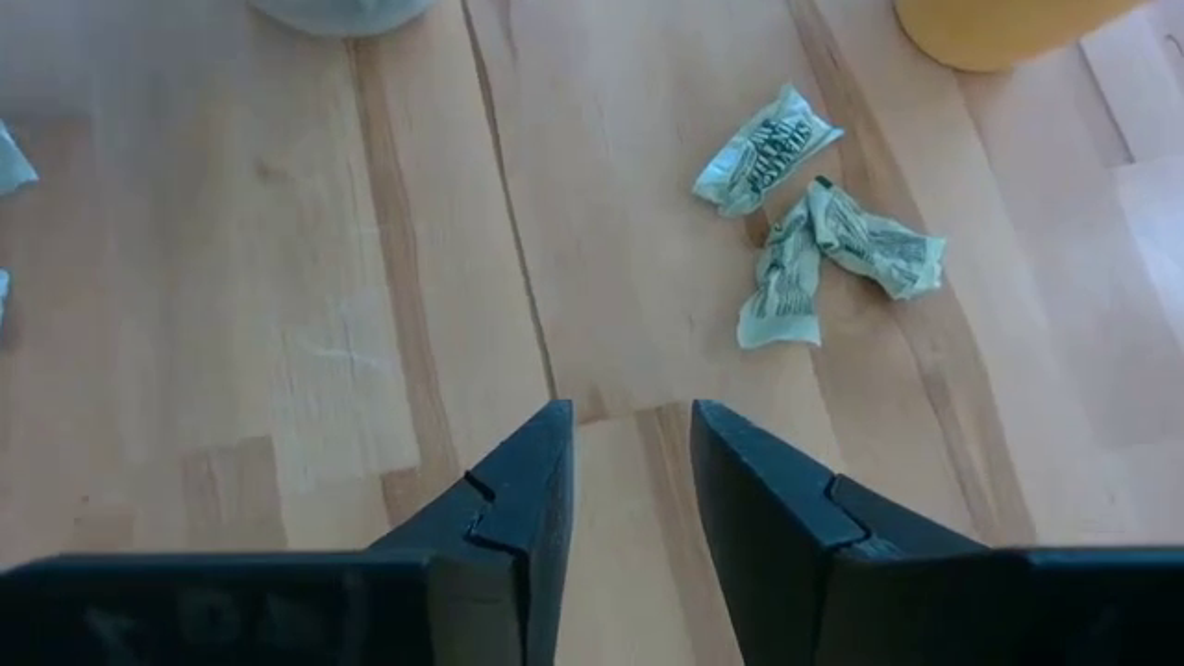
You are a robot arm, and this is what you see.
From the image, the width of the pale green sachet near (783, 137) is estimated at 1 in.
